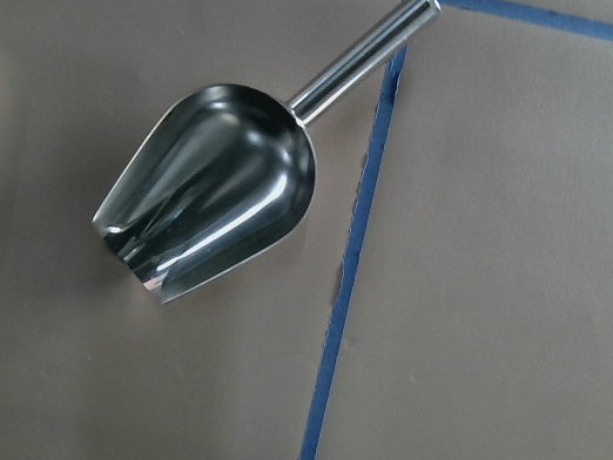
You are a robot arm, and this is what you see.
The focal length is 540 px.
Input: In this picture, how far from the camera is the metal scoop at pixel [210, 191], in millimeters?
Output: Its depth is about 320 millimeters.
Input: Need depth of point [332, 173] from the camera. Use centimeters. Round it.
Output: It's roughly 34 centimeters from the lens.
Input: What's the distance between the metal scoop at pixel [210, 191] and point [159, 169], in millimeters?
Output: Approximately 32 millimeters.
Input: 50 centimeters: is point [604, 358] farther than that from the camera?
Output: nope
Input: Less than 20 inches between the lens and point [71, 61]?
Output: yep
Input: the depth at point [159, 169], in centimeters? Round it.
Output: The depth is 32 centimeters.
